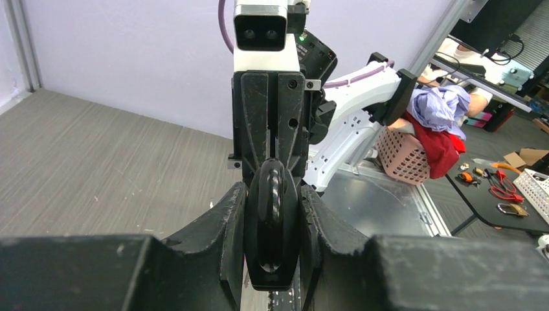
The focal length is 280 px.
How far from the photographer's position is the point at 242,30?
225mm

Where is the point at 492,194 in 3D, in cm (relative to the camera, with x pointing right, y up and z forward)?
(94.4, -16.1, 119.4)

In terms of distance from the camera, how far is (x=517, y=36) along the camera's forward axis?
2.465ft

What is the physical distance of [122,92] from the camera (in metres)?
0.829

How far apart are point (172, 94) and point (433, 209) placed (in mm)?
933

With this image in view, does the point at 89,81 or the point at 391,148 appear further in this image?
the point at 391,148

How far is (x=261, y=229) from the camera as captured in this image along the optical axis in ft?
0.352

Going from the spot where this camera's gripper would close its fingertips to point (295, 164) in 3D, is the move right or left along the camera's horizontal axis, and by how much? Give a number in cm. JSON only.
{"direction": "right", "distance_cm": 2.1}

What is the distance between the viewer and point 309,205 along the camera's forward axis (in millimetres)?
109

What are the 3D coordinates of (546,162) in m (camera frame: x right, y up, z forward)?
(2.948, -0.061, 3.000)

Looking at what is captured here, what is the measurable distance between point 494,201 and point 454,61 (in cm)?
64.2

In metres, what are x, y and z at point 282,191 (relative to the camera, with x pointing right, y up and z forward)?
(0.003, -0.014, 0.114)

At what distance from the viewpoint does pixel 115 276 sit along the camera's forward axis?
32mm

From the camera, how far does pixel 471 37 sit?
0.792 meters

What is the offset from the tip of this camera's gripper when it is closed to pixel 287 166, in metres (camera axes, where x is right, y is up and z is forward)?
(0.013, 0.010, 0.070)

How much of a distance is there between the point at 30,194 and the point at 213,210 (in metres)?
0.661

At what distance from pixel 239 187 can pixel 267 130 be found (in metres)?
0.098

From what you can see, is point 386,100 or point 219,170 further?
point 219,170

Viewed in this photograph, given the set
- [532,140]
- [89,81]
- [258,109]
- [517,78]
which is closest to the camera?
[258,109]

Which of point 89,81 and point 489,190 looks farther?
point 489,190

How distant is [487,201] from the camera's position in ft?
3.730

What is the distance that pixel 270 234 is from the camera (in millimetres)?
106

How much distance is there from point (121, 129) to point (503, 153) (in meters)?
4.298

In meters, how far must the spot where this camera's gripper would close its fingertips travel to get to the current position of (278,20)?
0.140

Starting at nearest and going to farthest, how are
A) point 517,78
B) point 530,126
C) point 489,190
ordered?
point 489,190
point 517,78
point 530,126

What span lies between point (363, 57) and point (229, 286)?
784 millimetres

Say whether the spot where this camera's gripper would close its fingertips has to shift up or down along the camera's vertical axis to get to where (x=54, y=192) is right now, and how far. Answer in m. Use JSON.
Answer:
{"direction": "down", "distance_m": 0.056}
